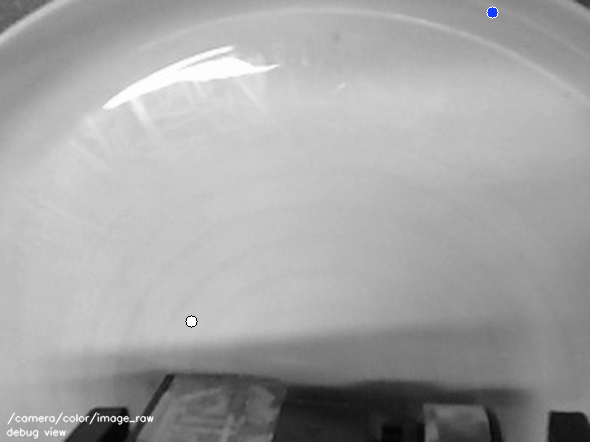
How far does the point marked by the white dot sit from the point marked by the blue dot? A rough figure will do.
0.08 meters or so.
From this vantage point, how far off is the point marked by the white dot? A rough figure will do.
It's about 0.15 meters away.
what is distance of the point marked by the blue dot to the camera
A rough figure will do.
Roughly 0.12 meters from the viewpoint.
